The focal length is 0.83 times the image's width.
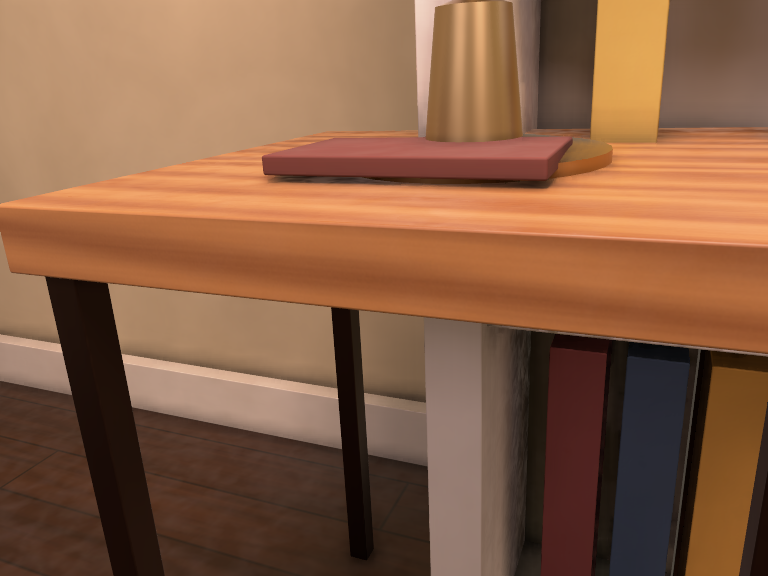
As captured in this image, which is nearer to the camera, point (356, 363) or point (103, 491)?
point (103, 491)

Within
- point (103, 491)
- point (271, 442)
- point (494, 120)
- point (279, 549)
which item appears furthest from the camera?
point (271, 442)

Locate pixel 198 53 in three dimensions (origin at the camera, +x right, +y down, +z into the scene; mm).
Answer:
(-359, -454, 1238)

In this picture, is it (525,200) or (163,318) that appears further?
(163,318)

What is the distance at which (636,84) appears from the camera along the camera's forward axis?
0.588m

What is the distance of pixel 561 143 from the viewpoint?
0.460 meters

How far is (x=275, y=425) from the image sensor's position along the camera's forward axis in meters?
1.387

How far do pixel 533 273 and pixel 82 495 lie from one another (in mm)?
1197

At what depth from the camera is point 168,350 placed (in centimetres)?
152.6

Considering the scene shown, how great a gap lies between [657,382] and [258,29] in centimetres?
92.2

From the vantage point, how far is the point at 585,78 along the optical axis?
75.9 cm

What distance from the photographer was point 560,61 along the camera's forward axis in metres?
0.763

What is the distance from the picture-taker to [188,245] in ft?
1.270

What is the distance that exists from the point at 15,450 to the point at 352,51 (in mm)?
1105

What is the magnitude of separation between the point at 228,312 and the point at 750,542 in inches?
47.52

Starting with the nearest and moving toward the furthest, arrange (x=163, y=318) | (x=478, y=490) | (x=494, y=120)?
1. (x=494, y=120)
2. (x=478, y=490)
3. (x=163, y=318)

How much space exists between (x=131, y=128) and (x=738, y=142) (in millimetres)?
1179

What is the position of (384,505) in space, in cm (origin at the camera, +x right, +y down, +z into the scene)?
(0.1, 39.4, 115.9)

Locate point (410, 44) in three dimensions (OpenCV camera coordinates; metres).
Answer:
(0.045, -0.409, 1.075)

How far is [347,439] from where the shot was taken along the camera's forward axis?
964 millimetres

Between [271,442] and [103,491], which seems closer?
[103,491]

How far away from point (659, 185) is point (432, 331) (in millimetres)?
290

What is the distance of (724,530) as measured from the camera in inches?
27.19
